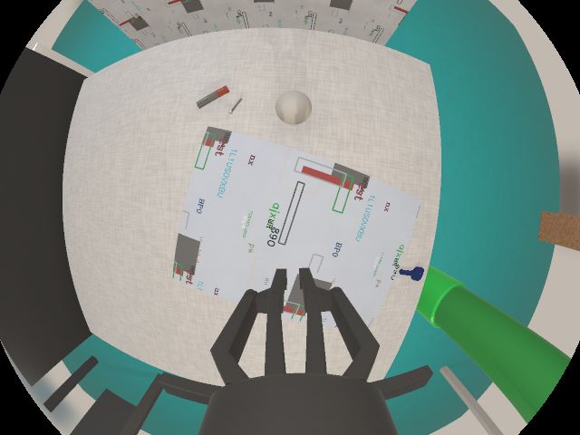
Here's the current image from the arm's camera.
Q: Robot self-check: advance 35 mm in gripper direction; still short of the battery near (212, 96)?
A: Yes
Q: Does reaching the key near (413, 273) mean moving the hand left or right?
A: Right, as far as I can tell.
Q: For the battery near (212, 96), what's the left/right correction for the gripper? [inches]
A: Estimate: 3.9 in left.
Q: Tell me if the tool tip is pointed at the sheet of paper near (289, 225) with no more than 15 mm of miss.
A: No
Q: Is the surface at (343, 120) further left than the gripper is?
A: No
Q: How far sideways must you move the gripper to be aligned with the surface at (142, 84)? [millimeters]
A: From here, 237 mm left.
